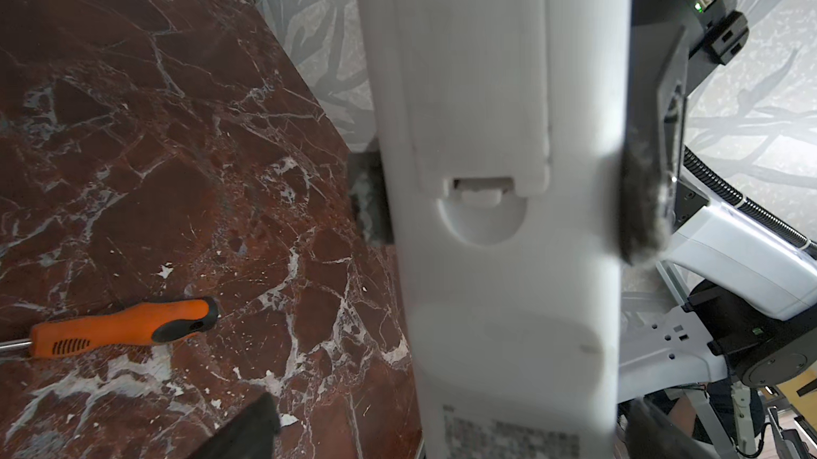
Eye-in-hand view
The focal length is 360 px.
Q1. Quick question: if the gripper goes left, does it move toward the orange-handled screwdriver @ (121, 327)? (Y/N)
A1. Y

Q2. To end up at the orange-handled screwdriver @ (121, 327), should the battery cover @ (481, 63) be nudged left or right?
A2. left

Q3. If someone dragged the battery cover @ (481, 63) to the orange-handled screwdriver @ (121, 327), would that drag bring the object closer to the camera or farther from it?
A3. farther

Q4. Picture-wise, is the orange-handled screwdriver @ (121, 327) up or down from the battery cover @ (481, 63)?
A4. down

